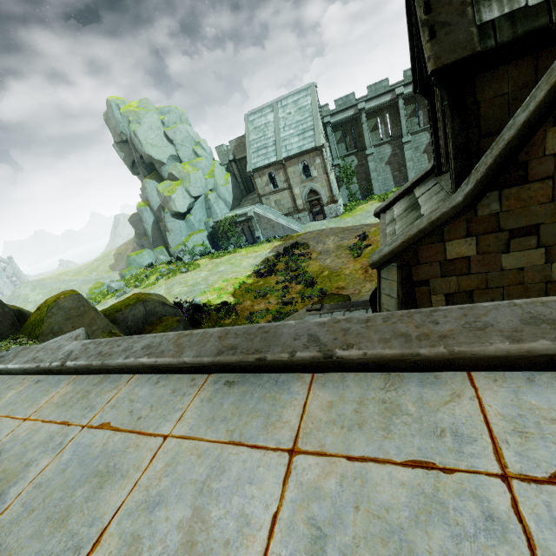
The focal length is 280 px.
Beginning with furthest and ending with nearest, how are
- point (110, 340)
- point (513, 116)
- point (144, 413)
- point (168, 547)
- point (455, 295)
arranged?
point (455, 295) → point (513, 116) → point (110, 340) → point (144, 413) → point (168, 547)

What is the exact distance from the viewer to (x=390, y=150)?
3036 cm

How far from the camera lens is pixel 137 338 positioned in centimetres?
430

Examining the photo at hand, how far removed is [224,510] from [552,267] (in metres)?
7.10

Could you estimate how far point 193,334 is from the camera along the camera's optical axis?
12.5 feet

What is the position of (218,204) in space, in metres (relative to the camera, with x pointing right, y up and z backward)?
(-7.53, 9.29, -35.19)

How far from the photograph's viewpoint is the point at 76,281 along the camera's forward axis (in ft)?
206

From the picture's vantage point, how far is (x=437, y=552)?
1389 millimetres

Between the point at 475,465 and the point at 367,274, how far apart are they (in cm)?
1562

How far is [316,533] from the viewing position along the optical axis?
1612 mm

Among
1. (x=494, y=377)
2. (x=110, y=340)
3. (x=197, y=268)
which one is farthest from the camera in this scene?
(x=197, y=268)

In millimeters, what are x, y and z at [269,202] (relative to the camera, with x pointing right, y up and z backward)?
(-968, 8810, -32594)

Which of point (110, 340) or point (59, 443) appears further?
point (110, 340)

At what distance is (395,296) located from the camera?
21.6 feet

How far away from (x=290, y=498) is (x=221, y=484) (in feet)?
1.85

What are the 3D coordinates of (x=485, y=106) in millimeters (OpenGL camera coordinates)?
(3959, 3279, -5312)

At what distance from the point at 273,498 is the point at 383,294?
5.84 metres

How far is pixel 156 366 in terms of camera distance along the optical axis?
347cm

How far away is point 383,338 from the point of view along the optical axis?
2.53m

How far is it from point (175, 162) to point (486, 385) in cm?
3956

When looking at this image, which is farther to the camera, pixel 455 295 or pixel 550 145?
pixel 455 295

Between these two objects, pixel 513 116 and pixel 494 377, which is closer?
pixel 494 377

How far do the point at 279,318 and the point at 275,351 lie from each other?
12664mm
